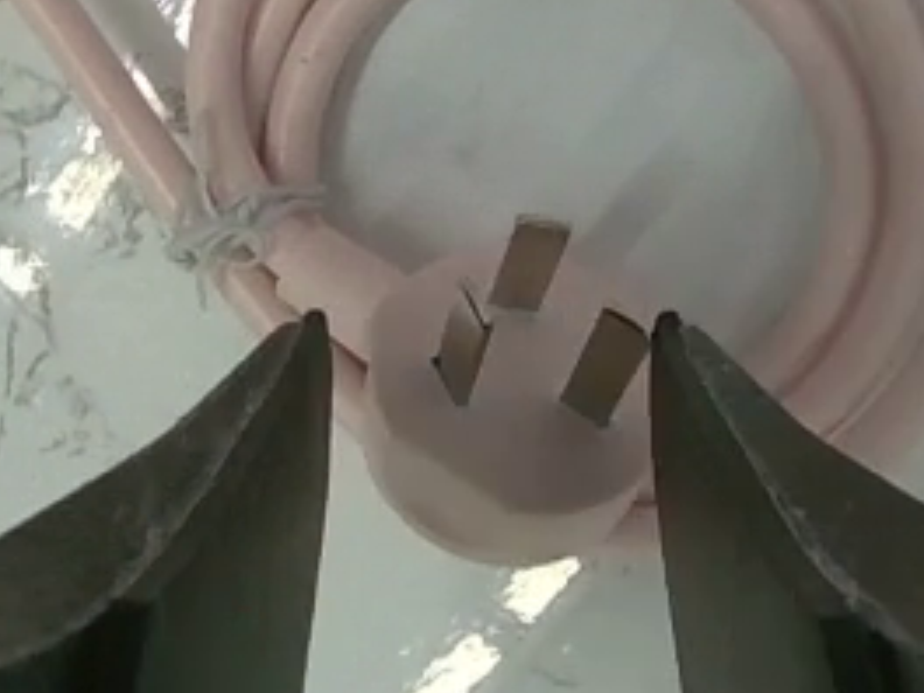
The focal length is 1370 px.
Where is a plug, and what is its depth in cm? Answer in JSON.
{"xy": [505, 442], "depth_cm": 15.8}
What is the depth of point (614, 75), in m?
0.179
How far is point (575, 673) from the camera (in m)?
0.192
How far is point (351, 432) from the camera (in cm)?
18.0
